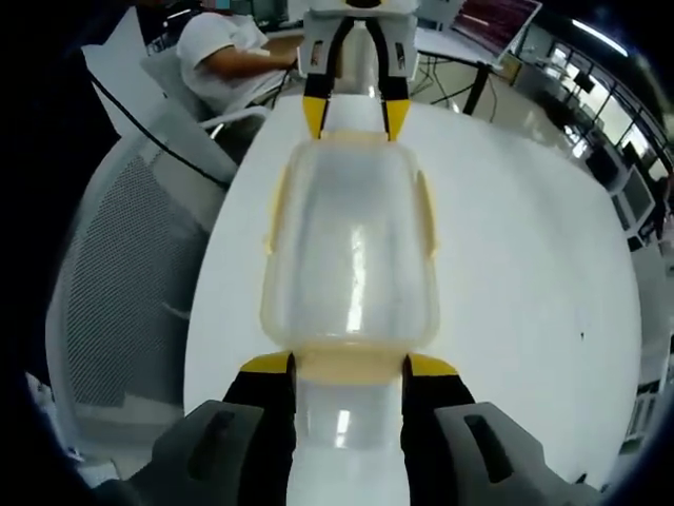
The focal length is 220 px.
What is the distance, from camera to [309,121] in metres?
0.170

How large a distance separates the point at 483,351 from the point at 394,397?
0.369 ft

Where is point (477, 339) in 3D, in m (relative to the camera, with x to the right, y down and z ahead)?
(0.146, 0.092, 0.204)

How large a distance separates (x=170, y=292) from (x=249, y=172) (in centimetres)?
20.6

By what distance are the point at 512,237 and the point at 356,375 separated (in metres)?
0.291

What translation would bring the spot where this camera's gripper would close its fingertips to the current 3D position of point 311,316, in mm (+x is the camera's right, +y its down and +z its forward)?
(-41, -4, 56)

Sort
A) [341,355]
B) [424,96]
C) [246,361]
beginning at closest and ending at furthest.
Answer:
[341,355] < [246,361] < [424,96]

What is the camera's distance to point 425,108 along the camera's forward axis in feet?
1.260

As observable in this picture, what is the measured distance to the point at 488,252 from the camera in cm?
24.7

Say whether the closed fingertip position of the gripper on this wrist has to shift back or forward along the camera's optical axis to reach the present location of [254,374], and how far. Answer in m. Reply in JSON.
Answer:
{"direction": "back", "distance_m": 0.049}

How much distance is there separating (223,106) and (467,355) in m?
0.925

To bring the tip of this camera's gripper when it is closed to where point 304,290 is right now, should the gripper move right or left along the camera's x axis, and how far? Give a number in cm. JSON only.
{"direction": "left", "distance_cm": 4.7}

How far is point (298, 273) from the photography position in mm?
195

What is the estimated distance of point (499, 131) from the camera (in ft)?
1.237

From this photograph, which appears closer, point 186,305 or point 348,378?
point 348,378

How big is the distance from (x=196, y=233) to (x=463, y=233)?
14.15 inches

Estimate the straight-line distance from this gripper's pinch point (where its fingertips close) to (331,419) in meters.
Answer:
0.116

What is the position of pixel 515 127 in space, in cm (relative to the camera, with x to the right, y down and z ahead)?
(195.9, -150.0, 169.1)

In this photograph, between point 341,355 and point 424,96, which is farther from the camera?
point 424,96

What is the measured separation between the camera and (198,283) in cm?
22.8

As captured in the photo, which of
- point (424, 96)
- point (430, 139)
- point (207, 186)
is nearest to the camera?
point (207, 186)

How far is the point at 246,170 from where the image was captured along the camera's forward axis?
297 mm

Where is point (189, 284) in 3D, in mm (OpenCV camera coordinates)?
(-219, 38, 254)

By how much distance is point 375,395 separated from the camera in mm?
185

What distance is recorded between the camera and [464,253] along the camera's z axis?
0.805 feet

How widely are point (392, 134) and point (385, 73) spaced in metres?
0.059

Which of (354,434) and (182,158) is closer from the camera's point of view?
(354,434)
